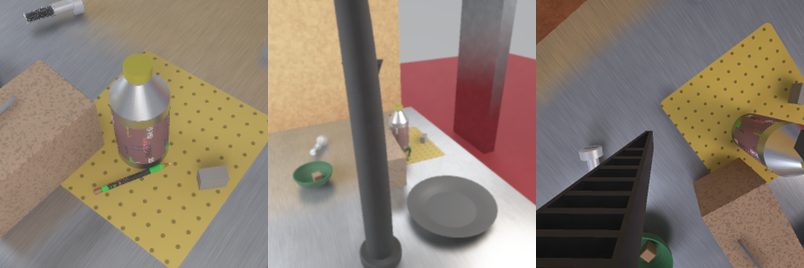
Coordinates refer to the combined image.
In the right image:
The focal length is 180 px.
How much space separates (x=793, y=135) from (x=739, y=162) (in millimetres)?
135

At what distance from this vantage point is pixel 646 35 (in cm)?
29.6

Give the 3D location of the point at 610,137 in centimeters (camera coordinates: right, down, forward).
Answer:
(-11.2, 0.6, 33.5)

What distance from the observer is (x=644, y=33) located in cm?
29.6

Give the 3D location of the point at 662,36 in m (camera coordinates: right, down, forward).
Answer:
(-0.013, -0.168, 0.297)

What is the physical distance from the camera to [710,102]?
322mm

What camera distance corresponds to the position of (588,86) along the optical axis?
1.033 feet

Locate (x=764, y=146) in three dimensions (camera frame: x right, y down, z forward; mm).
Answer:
(116, 15, 220)

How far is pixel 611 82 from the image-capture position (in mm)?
313

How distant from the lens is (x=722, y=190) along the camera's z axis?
0.937 feet

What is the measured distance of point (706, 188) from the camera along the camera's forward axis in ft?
1.028

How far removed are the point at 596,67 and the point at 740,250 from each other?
1.217 ft

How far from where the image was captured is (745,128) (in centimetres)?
28.0

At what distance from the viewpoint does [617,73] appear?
0.310 m
